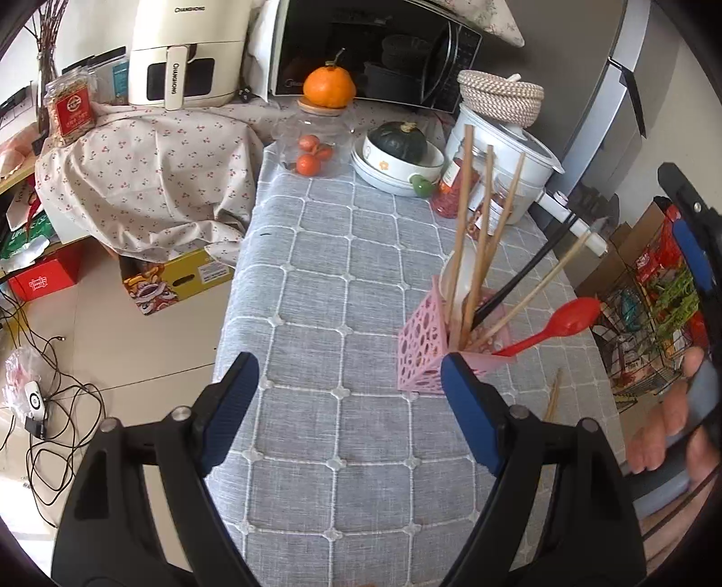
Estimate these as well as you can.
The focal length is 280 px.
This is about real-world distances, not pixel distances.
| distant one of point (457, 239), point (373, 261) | Point (373, 261). |
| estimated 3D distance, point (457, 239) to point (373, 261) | 20 cm. |
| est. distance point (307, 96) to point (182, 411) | 43 cm. |
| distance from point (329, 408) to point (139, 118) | 55 cm. |
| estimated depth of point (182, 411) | 7 cm. |
